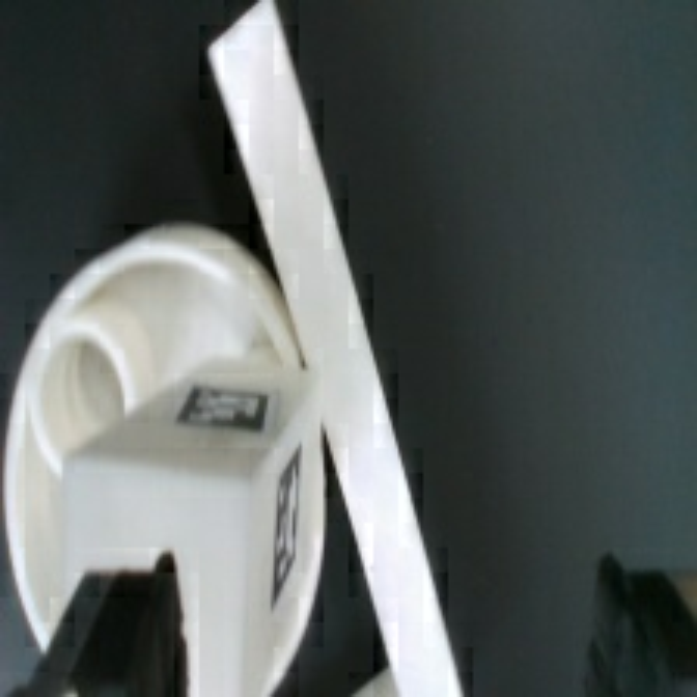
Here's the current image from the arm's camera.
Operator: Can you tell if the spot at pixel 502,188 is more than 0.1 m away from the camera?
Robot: yes
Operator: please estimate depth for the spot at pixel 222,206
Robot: 0.179 m
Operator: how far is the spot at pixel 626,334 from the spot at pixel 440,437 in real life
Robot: 0.080 m
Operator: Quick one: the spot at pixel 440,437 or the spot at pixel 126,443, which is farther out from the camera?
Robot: the spot at pixel 440,437
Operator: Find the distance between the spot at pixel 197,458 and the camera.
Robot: 0.102 m
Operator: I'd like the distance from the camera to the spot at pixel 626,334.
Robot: 0.202 m
